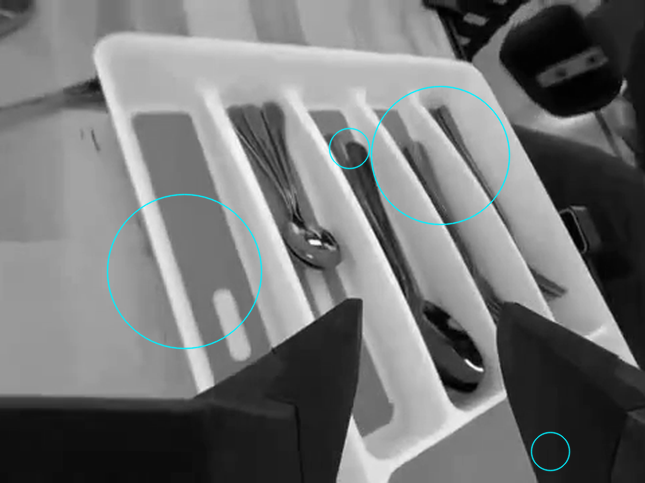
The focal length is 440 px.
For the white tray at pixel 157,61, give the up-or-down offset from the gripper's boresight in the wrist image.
Shift 0.071 m up to line up.

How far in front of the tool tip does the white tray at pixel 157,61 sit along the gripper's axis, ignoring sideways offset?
0.181 m ahead.

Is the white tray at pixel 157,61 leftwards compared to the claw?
Yes

